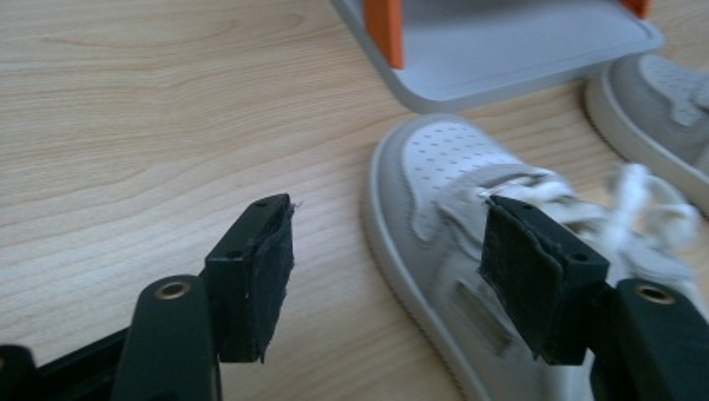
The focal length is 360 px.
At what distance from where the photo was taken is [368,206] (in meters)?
0.154

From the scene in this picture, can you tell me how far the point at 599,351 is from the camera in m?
0.065

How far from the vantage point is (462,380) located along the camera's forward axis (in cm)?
12.8

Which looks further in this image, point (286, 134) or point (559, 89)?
point (559, 89)

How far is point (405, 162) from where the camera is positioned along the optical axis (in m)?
0.144

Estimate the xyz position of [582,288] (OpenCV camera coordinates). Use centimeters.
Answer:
(4.2, 1.6, 6.7)

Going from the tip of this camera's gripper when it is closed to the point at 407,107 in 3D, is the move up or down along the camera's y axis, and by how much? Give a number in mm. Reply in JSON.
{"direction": "up", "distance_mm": 61}

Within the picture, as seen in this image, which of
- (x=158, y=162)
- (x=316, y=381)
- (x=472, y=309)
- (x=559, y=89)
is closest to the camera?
(x=472, y=309)

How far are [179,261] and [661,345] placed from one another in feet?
0.481

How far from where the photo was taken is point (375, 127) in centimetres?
19.9

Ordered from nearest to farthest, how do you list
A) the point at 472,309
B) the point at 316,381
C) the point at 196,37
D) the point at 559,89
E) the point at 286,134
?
the point at 472,309 → the point at 316,381 → the point at 286,134 → the point at 196,37 → the point at 559,89

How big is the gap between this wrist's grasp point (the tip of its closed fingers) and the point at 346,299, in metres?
0.050

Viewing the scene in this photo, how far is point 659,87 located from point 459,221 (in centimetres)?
18.5

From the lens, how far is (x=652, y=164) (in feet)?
0.691

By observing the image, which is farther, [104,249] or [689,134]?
[689,134]

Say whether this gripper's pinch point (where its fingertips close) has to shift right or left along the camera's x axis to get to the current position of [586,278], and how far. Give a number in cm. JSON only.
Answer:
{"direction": "right", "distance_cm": 3.3}

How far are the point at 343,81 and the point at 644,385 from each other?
0.638ft

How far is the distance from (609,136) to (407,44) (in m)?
0.137

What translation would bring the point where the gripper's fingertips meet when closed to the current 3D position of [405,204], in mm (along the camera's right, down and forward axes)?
(10, -6, 24)

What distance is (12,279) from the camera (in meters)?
0.130

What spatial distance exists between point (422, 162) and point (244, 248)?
89mm

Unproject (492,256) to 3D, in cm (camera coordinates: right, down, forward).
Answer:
(3.5, 1.4, 9.1)

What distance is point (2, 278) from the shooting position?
129mm

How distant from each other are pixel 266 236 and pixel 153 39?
18.3 centimetres

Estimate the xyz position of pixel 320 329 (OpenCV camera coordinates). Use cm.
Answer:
(-1.3, 5.0, 14.1)

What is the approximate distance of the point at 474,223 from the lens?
99 mm
